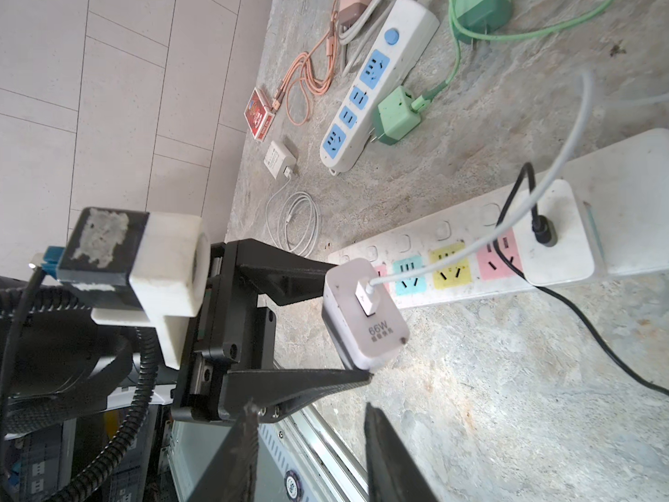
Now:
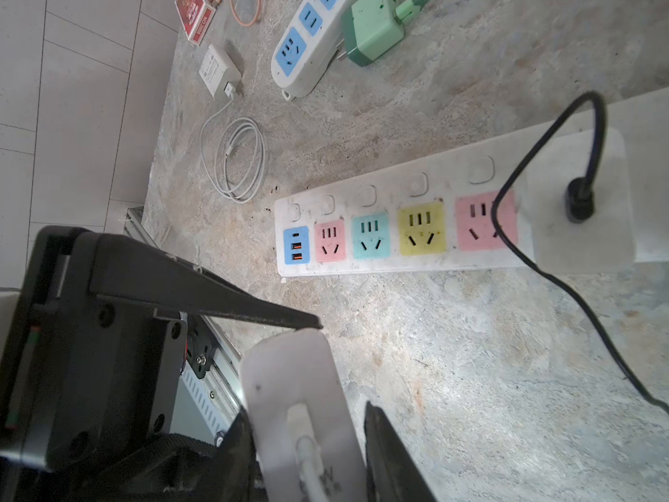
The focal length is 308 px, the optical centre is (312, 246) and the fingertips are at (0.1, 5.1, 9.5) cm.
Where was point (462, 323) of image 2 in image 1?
[499, 345]
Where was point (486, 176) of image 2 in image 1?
[494, 219]
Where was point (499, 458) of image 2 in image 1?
[552, 473]
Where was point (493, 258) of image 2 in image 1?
[511, 283]
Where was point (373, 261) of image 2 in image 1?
[413, 296]
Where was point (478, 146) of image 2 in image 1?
[486, 196]
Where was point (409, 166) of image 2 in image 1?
[434, 217]
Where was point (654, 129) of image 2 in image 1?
[616, 172]
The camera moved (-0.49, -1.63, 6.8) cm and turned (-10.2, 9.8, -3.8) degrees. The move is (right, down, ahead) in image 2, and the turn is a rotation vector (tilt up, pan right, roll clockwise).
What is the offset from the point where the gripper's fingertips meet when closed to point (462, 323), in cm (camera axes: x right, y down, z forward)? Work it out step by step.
Same point in image 1: (499, 345)
Lens distortion: small
Without the rotation = (499, 345) rotated by (10.2, -9.8, 3.8) degrees = (423, 291)
Parallax in x = 423 - 462 = -39 px
Pixels from centre = 423 - 312 = 111 px
Depth = (focal length · move right - pixels from centre · move ahead) / parallax = (308 · (-0.49) - 111 · 6.8) / (-39) = (-150.92 - 754.8) / (-39) = -905.72 / (-39) = 23.2 cm
Right of the camera ≈ 11.4 cm
Down from the camera ≈ 5.4 cm
Offset = (right, down, depth) - fingertips = (11.4, 5.4, 23.2) - (0.1, 5.1, 9.5) = (11.3, 0.3, 13.7) cm
Between the fingers? no
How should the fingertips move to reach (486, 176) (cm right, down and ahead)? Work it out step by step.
Same point in image 1: (494, 219)
Lens distortion: small
Without the rotation = (494, 219) rotated by (10.2, -9.8, 3.8) degrees = (436, 177)
Parallax in x = 436 - 486 = -50 px
Pixels from centre = 436 - 312 = 124 px
Depth = (focal length · move right - pixels from centre · move ahead) / parallax = (308 · (-0.49) - 124 · 6.8) / (-50) = (-150.92 - 843.2) / (-50) = -994.12 / (-50) = 19.9 cm
Right of the camera ≈ 11.3 cm
Down from the camera ≈ -4.3 cm
Offset = (right, down, depth) - fingertips = (11.3, -4.3, 19.9) - (0.1, 5.1, 9.5) = (11.2, -9.4, 10.4) cm
Between the fingers? no
